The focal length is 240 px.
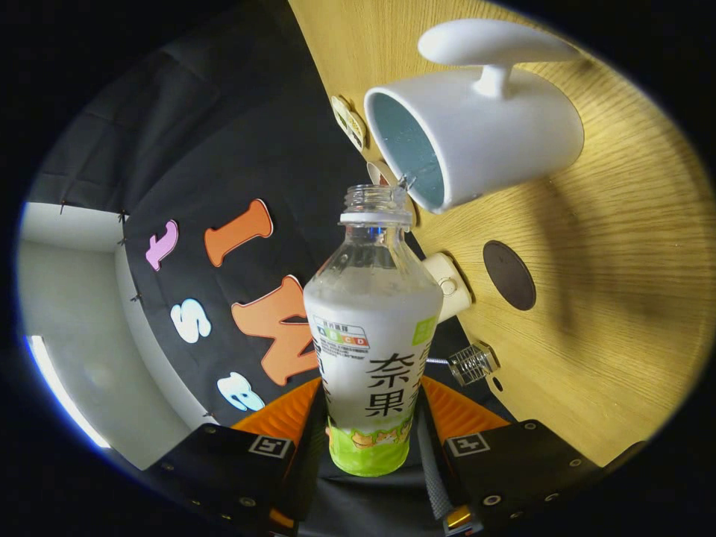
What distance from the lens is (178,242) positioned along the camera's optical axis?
0.823 m

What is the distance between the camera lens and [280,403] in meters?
0.103

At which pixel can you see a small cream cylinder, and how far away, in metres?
(448,285), 0.384 metres

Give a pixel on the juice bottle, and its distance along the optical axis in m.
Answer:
(372,350), 0.084 m

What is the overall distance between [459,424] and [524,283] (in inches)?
8.40

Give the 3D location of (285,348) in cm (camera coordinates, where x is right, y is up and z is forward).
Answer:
(-24.4, -30.0, 74.3)

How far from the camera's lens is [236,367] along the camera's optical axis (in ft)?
2.596

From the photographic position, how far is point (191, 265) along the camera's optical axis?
0.810m

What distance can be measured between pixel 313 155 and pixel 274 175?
15.4 centimetres

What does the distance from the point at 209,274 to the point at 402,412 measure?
0.902 m

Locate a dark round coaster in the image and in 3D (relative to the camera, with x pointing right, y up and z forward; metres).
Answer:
(509, 274), at (0.181, -0.007, 0.254)

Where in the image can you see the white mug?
[484,134]

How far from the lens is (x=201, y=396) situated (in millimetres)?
862

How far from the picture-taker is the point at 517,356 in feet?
1.090

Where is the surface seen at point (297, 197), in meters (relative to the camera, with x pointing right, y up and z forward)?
(-0.195, 0.261, 0.735)

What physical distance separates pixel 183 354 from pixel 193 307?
1.037ft

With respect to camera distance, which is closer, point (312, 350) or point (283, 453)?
point (283, 453)

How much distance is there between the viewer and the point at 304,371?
0.736 m

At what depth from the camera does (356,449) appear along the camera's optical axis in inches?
4.15

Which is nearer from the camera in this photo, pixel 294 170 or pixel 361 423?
pixel 361 423

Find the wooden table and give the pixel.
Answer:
[618,283]

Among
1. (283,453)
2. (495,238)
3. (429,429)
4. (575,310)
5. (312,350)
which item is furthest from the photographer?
(312,350)
